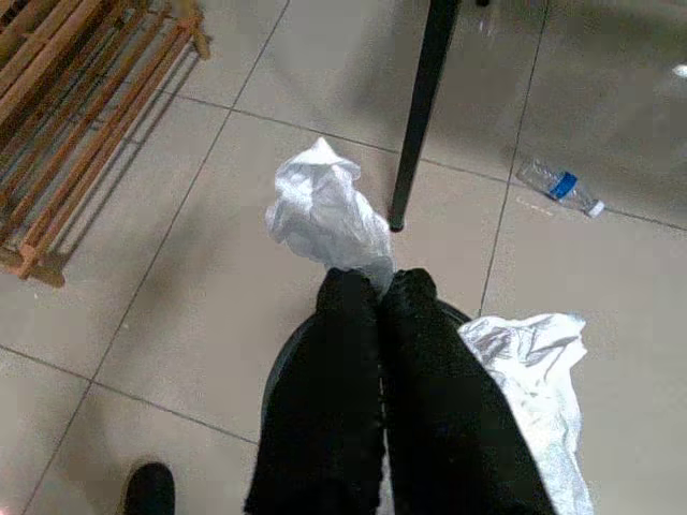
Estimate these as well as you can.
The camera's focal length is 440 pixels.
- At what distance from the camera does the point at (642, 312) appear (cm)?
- 67.8 cm from the camera.
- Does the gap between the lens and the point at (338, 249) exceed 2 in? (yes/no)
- yes
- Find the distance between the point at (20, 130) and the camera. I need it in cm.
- Somewhere near 76.9 cm.
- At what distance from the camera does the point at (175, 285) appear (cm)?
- It's 71.3 cm away.
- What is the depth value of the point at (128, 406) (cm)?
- Around 64.9 cm.
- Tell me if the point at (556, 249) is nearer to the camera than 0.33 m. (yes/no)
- no
